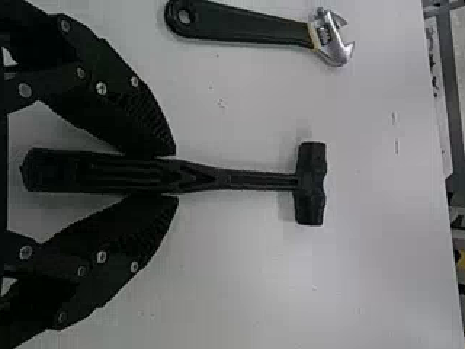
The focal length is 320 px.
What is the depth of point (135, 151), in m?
0.162
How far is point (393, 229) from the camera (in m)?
0.351
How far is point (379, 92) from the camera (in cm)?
33.4
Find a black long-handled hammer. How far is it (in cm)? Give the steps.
Pixel: (246, 179)
Endpoints: (25, 183), (323, 183)
Apparent size = 323 - 25 = 298 px
Actual size ≈ 18.3 cm
Depth = focal length × actual size / apparent size = 320 × 18.3 / 298 = 19.7 cm
